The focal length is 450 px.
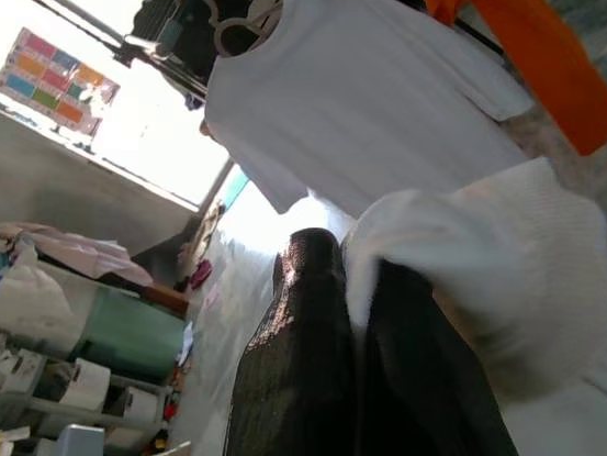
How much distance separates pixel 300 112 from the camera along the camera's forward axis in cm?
77.0

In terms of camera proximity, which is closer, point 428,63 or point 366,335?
point 366,335

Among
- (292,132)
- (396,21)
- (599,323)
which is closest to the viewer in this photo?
(599,323)

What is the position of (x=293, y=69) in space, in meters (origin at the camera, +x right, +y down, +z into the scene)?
(-0.016, -0.258, 0.725)

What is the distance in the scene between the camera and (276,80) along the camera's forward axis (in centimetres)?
75.1

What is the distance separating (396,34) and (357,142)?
0.189m

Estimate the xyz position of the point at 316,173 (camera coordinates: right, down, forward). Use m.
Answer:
(0.026, -0.102, 0.833)

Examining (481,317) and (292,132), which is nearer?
(481,317)

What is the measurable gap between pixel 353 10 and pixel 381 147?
22.2 cm

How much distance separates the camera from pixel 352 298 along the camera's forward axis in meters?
0.069

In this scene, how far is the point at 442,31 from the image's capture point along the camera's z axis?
622 mm

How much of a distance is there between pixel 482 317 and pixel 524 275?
0.011 m

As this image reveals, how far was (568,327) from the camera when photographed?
89 mm

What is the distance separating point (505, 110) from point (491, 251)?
67.2 cm

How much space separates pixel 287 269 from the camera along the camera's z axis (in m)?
0.074

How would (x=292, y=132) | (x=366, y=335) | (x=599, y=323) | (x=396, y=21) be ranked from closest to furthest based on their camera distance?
(x=366, y=335)
(x=599, y=323)
(x=396, y=21)
(x=292, y=132)

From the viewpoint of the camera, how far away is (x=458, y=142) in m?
0.707

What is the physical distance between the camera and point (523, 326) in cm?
8.6

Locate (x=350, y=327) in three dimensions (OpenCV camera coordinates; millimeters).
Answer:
(7, 15, 65)

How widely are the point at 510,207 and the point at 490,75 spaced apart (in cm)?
64.5

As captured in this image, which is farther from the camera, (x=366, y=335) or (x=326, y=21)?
(x=326, y=21)

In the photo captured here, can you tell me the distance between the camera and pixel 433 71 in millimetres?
660

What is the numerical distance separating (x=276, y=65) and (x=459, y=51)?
11.32 inches
